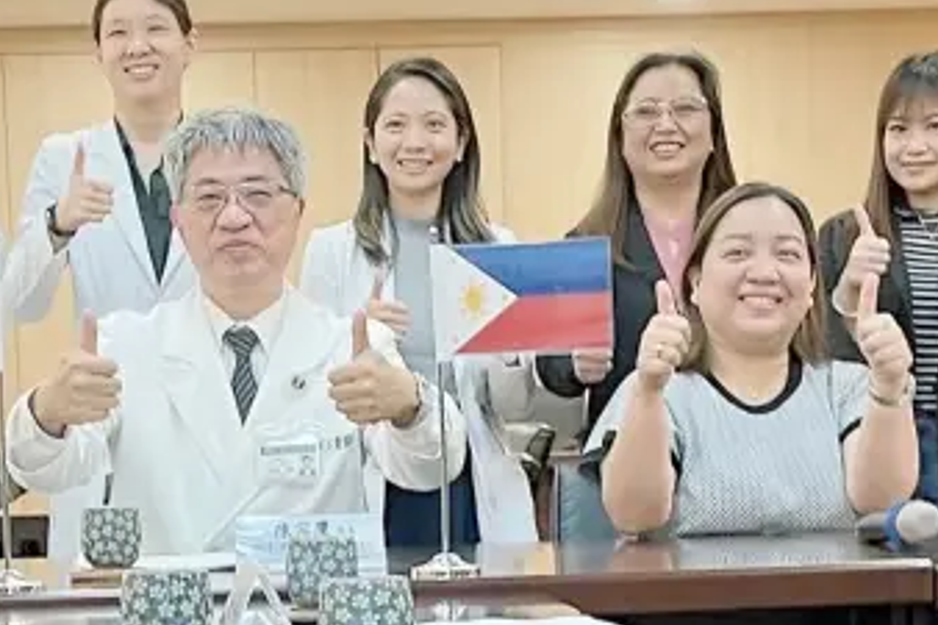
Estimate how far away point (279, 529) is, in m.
2.217
